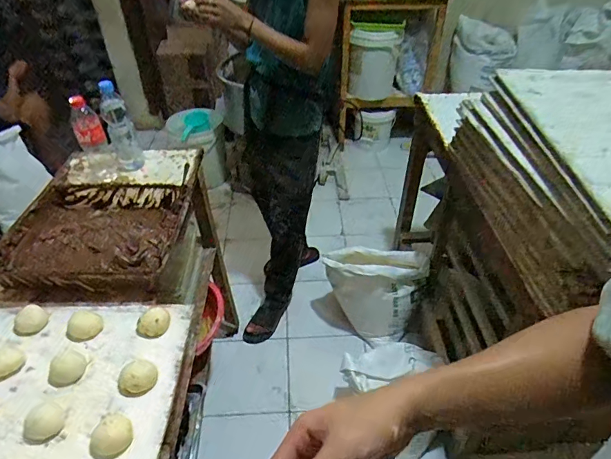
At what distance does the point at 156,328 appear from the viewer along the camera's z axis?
2.475 ft

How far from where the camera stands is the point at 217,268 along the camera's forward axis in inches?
53.88

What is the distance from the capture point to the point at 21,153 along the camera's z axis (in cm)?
215.7

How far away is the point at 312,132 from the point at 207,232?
0.496 meters

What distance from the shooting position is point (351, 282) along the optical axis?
91.3cm

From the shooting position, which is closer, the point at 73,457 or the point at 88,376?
the point at 73,457

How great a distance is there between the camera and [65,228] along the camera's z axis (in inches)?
37.01

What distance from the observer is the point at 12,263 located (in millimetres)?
869

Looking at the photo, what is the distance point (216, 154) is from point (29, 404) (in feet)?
6.294

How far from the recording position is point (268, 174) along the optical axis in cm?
168.5

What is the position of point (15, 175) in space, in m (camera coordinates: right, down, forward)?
(-1.429, -0.268, 2.063)

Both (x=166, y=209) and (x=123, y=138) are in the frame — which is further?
(x=123, y=138)

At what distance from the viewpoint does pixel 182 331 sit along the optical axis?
30.30 inches

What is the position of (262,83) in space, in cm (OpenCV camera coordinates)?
(-14.6, -49.4, 142.2)

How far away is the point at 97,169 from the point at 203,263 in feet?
1.370

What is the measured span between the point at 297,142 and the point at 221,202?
939 mm

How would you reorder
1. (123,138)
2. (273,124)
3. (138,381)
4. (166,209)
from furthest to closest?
1. (273,124)
2. (123,138)
3. (166,209)
4. (138,381)

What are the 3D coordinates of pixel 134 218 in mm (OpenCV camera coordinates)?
(-410, -28, 1002)

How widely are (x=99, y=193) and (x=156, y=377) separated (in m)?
0.540

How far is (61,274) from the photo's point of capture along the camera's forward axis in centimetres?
86.8

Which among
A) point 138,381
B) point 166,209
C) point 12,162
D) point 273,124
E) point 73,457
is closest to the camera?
point 73,457

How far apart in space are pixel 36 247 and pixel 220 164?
1628mm
